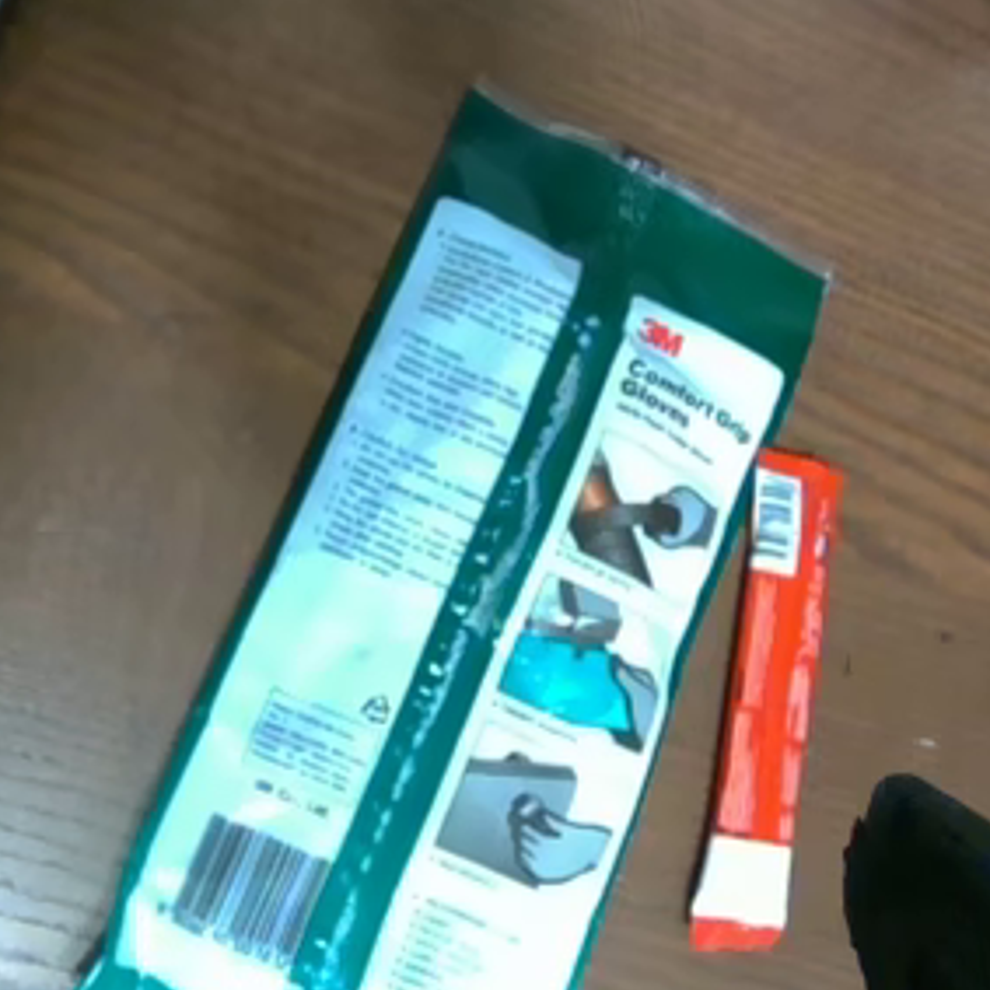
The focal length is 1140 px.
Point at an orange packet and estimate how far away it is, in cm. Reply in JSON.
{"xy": [795, 484], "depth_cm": 37.3}
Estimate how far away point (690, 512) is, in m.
0.36
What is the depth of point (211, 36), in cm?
35.7
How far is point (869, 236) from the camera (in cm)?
39.6
